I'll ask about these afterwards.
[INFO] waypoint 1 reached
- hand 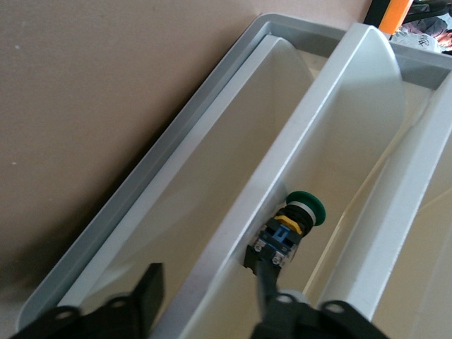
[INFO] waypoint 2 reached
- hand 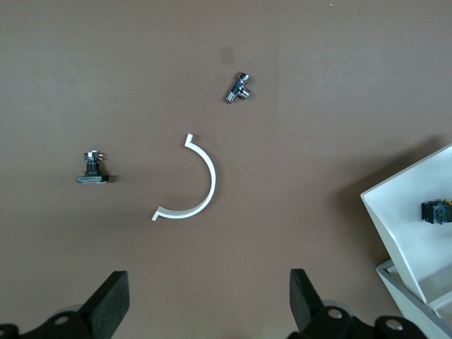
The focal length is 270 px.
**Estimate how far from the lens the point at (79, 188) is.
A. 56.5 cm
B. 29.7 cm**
A.

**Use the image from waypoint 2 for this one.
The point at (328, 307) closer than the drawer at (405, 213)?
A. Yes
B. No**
A.

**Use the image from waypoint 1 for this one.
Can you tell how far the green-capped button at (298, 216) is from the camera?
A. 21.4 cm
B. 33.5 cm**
A.

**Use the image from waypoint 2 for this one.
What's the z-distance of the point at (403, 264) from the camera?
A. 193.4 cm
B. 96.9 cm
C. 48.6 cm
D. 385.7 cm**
C.

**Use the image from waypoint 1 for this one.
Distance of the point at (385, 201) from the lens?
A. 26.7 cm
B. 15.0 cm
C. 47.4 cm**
B.

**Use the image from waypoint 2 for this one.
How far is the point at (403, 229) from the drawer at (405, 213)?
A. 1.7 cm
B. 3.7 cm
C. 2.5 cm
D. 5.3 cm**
B.

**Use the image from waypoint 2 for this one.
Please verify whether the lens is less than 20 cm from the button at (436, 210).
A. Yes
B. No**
B.

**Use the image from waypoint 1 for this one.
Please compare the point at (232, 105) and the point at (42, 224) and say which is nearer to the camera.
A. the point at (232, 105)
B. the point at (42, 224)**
B.

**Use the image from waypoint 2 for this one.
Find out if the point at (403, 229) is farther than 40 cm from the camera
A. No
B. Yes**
B.

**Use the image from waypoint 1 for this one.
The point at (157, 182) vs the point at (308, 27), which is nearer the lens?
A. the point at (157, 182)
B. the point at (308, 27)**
A.

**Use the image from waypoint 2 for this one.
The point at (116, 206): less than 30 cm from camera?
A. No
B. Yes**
A.

